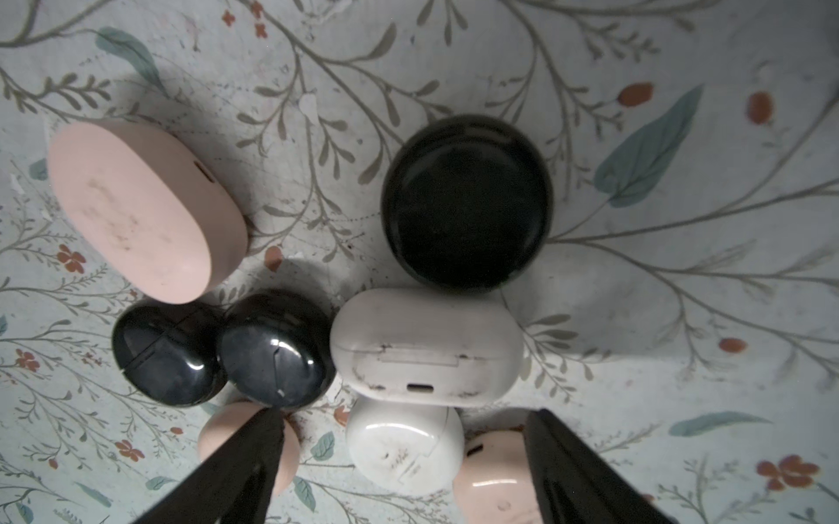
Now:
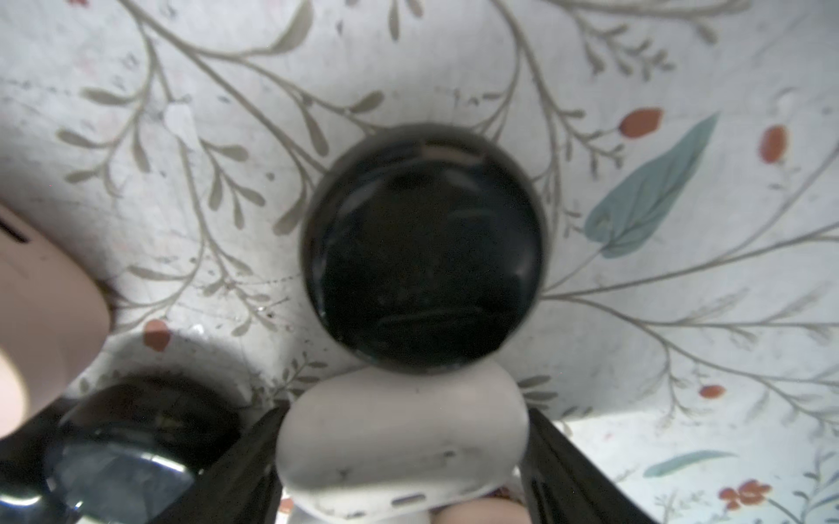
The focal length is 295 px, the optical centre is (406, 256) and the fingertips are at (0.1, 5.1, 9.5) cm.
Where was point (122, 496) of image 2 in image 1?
[261, 368]
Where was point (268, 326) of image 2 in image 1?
[347, 255]
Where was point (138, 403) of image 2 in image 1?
[269, 302]
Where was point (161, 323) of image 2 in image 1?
[277, 249]
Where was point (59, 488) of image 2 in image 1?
[222, 359]
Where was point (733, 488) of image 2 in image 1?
[773, 463]
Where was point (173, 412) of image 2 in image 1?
[293, 311]
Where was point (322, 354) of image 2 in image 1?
[383, 281]
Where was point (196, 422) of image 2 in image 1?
[306, 321]
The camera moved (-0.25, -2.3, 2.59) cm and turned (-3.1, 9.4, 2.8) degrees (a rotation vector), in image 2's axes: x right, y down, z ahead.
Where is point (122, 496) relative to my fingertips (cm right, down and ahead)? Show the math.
Match in image 1: (261, 368)
Lens distortion: small
With the camera's turn undone = (261, 368) rotated by (3.1, -9.4, -2.8) degrees = (205, 369)
Shift in y = 369 - 496 = -127 px
Pixels from centre = 369 - 256 = 113 px
Depth = (focal length * move down - pixels from centre * move ahead) / shift = (295 * (-2.3) - 113 * 2.59) / (-127) = (-678.5 - 292.67) / (-127) = -971.17 / (-127) = 7.6 cm
Right of the camera ~ -7.4 cm
Down from the camera ~ 5.8 cm
Offset = (right, down, depth) - fingertips = (-7.4, 5.8, 7.6) - (0.1, 5.1, 9.5) = (-7.5, 0.7, -1.9) cm
Between the fingers? no
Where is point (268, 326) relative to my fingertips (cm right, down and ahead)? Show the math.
Match in image 1: (347, 255)
Lens distortion: small
With the camera's turn undone = (347, 255) rotated by (3.1, -9.4, -2.8) degrees = (294, 243)
Shift in y = 243 - 326 = -83 px
Pixels from centre = 243 - 256 = -13 px
Depth = (focal length * move down - pixels from centre * move ahead) / shift = (295 * (-2.3) - (-13) * 2.59) / (-83) = (-678.5 - (-33.67)) / (-83) = -644.83 / (-83) = 7.8 cm
Right of the camera = (x - centre x) * depth / focal length = (268 - 406) * 7.8 / 295 = -3.6 cm
Down from the camera = (y - centre y) * depth / focal length = (326 - 256) * 7.8 / 295 = 1.9 cm
Offset = (right, down, depth) - fingertips = (-3.6, 1.9, 7.8) - (0.1, 5.1, 9.5) = (-3.7, -3.2, -1.7) cm
Between the fingers? no
